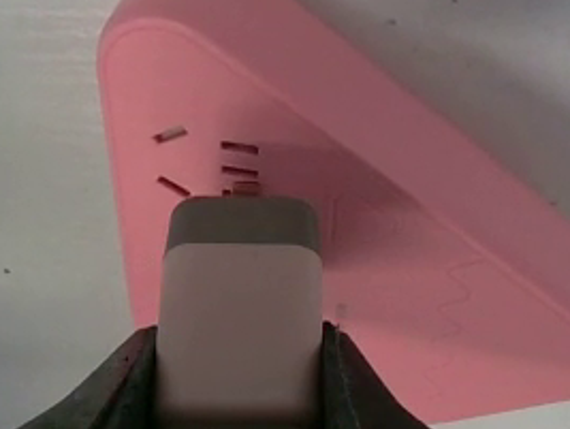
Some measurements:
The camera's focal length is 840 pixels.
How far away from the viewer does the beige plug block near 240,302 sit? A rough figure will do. 13 centimetres
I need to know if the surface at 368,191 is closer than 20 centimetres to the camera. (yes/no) yes
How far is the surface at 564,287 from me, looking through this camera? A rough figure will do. 18 centimetres
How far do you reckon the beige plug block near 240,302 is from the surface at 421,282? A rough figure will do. 6 centimetres
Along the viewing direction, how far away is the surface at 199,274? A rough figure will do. 13 centimetres
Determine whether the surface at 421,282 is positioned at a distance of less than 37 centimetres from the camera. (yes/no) yes
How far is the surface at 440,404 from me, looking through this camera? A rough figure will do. 21 centimetres
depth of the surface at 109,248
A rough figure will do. 23 centimetres
